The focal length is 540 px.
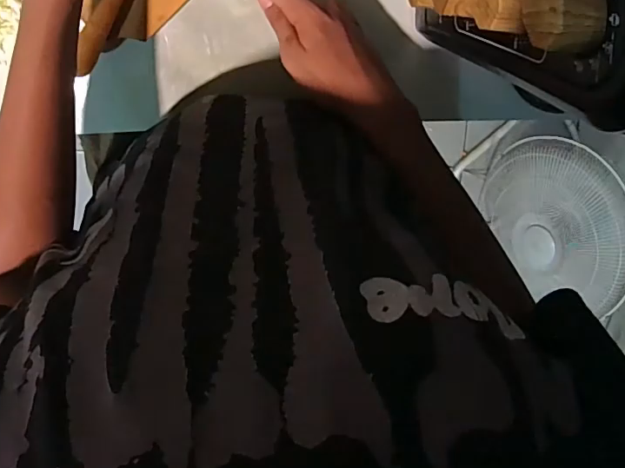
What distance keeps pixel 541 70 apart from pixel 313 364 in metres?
0.192

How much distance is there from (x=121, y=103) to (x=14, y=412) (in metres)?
0.356

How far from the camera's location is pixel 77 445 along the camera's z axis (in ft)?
0.568

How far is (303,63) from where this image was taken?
388mm

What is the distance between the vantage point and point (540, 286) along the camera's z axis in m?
1.255

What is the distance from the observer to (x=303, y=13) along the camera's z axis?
14.98 inches

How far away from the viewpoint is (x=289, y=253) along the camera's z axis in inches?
10.62

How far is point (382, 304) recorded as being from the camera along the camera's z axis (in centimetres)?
23.8

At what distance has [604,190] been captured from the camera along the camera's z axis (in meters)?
1.117

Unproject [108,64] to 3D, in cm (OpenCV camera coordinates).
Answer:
(-18.7, -15.7, 45.2)

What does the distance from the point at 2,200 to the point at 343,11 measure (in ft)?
0.959

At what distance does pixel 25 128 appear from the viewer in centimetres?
32.7

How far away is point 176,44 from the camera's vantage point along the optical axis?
45.3 centimetres

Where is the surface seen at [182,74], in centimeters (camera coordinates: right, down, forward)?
(-11.8, -14.6, 46.5)

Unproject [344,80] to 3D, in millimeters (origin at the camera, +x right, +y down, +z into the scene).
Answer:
(25, -113, 387)
